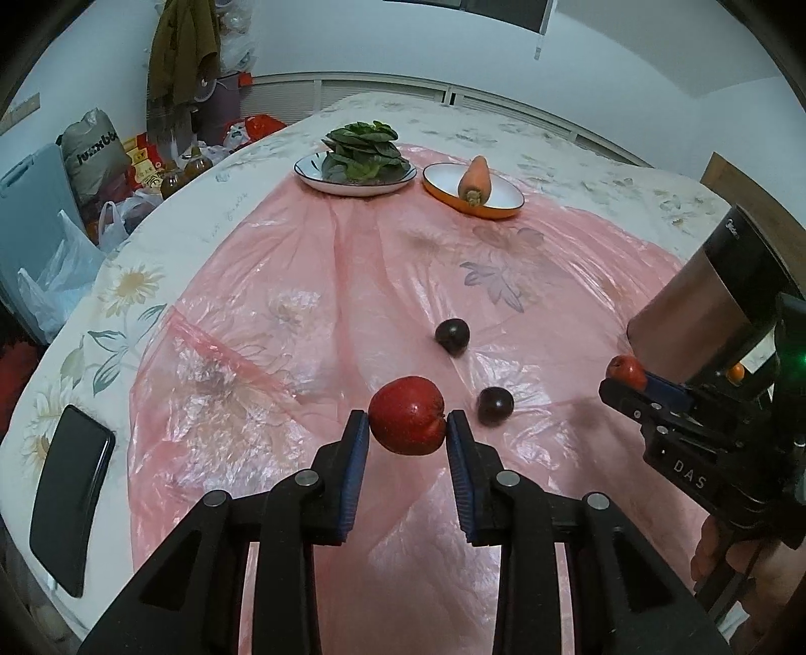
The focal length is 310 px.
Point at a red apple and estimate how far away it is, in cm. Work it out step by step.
Pixel: (407, 415)
Edge pixels: (407, 376), (407, 456)
Span in the image = 456 - 376 = 80 px
Actual span ≈ 3.0 cm
Depth = focal length × actual span / span in the image = 310 × 3.0 / 80 = 11.6 cm
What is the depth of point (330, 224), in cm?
33.0
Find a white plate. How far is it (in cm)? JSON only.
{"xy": [307, 176], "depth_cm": 37.6}
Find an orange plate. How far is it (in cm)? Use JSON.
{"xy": [444, 194], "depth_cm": 40.8}
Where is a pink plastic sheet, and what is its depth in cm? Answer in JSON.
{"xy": [282, 281], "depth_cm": 26.2}
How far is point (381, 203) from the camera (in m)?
0.38
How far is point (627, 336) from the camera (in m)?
0.31
